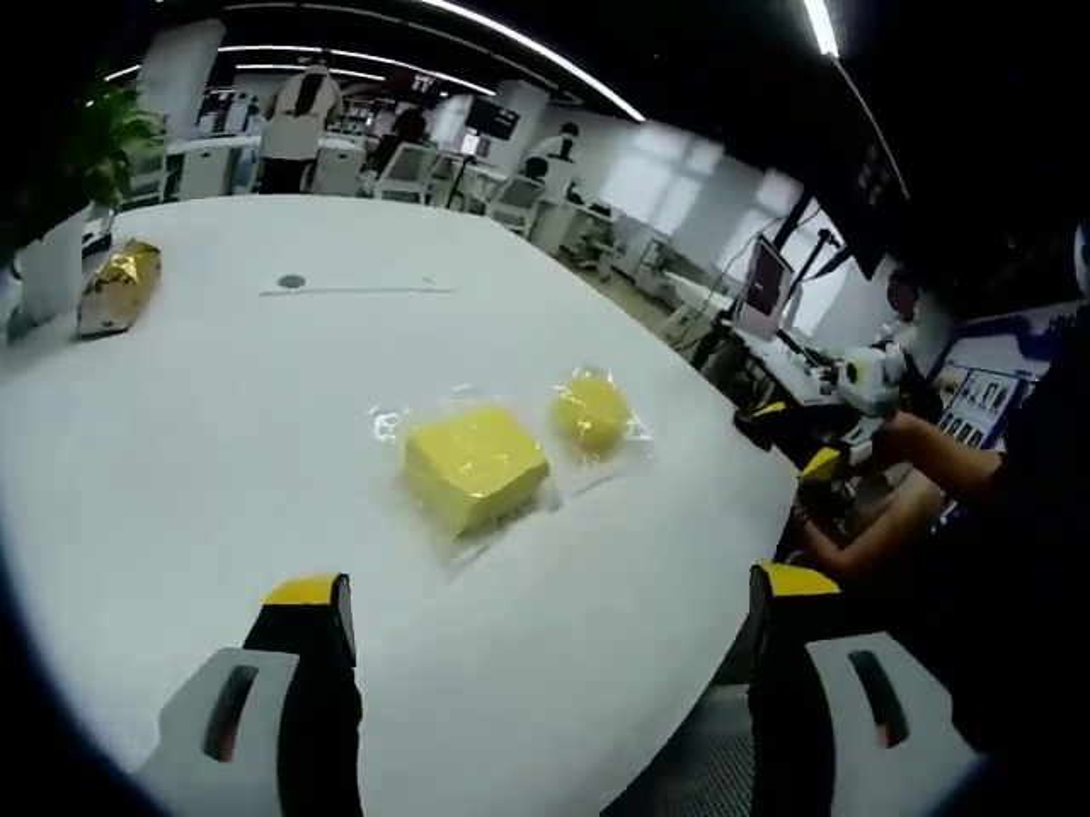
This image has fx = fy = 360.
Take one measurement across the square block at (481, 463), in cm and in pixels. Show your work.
Real size ~ 10.0 cm
Edge pixels: (415, 496), (534, 437)
Size in the image = sqrt((534 - 415)**2 + (496 - 437)**2) = 133 px
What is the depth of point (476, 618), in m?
0.189
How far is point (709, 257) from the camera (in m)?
4.052
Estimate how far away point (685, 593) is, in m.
0.266
